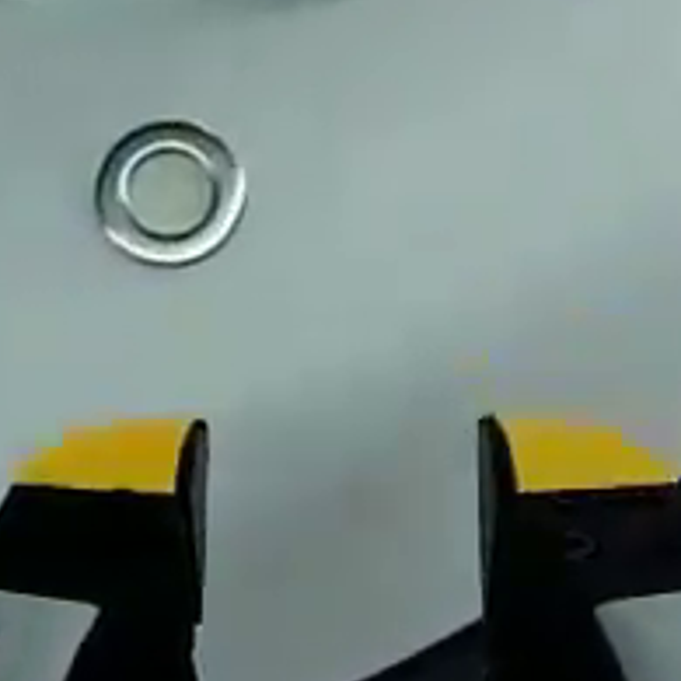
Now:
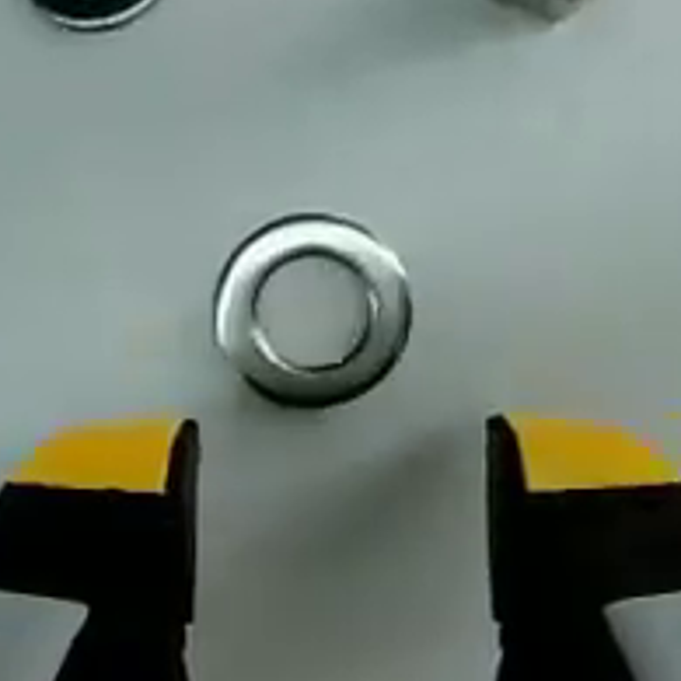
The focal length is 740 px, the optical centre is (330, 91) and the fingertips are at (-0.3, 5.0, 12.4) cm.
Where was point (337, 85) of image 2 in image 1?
[198, 31]
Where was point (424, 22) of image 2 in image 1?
out of view
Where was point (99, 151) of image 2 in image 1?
[19, 85]
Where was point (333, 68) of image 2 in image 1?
[196, 19]
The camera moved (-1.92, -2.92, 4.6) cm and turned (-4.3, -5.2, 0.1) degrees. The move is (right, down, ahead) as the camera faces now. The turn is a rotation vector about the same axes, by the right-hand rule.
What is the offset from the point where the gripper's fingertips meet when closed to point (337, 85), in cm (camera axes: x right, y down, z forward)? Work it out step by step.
Match in image 1: (198, 31)
Lens distortion: small
Without the rotation = (198, 31) rotated by (4.3, 5.2, -0.1) degrees = (265, -24)
Parallax in y = -24 - 85 = -109 px
Pixels from centre = -24 - 91 = -115 px
Depth = (focal length · move down - pixels from centre · move ahead) / parallax = (740 · (-2.92) - (-115) · 4.6) / (-109) = (-2160.8 - (-529)) / (-109) = -1631.8 / (-109) = 15.0 cm
Right of the camera = (x - centre x) · depth / focal length = (337 - 330) · 15.0 / 740 = 0.1 cm
Down from the camera = (y - centre y) · depth / focal length = (85 - 91) · 15.0 / 740 = -0.1 cm
Offset = (right, down, depth) - fingertips = (0.1, -0.1, 15.0) - (-0.3, 5.0, 12.4) = (0.4, -5.1, 2.6) cm
Between the fingers? no
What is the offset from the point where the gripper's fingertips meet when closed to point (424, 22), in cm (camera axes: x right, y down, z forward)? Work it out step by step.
Match in image 1: out of view, so can't triangulate
Depth ≈ 15.4 cm
Right of the camera = (x - centre x) · depth / focal length = (424 - 330) · 15.4 / 740 = 2.0 cm
Down from the camera = (y - centre y) · depth / focal length = (22 - 91) · 15.4 / 740 = -1.4 cm
Offset = (right, down, depth) - fingertips = (2.0, -1.4, 15.4) - (-0.3, 5.0, 12.4) = (2.3, -6.4, 3.0) cm
Between the fingers? no
